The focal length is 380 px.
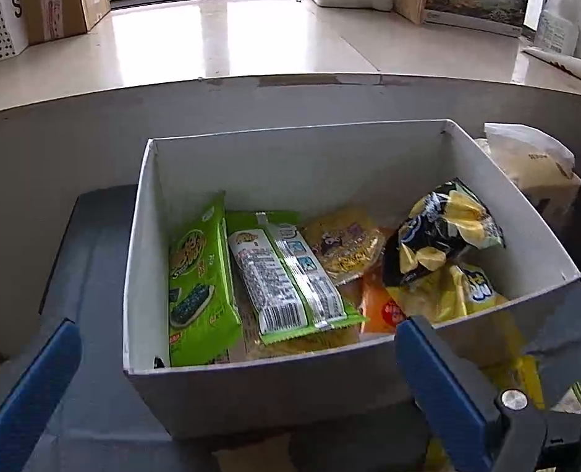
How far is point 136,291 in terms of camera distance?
0.198 metres

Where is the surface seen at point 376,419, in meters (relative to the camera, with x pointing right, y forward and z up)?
(0.067, 0.258, -0.138)

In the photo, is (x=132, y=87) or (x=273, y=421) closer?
(x=273, y=421)

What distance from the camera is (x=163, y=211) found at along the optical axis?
0.327m

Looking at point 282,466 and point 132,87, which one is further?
point 132,87

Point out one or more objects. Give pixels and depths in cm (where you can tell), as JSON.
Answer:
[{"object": "pale yellow packet", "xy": [344, 245], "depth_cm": 34.4}, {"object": "window ledge", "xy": [248, 47]}, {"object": "green seaweed pack", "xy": [196, 282], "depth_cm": 28.8}]

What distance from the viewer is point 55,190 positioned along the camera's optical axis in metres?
0.415

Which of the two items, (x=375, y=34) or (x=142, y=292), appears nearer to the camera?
(x=142, y=292)

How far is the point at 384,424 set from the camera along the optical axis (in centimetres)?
25.5

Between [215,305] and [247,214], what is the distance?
0.120 m

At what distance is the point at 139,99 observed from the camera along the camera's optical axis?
364mm

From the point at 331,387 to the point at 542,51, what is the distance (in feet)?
2.432

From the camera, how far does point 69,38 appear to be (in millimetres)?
531

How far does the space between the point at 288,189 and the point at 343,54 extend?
0.714 ft

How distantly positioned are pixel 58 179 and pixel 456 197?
444mm

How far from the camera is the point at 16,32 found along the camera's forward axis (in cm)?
47.5

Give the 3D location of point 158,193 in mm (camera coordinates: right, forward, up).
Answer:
(-113, 310, 36)

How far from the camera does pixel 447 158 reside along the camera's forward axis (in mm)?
358
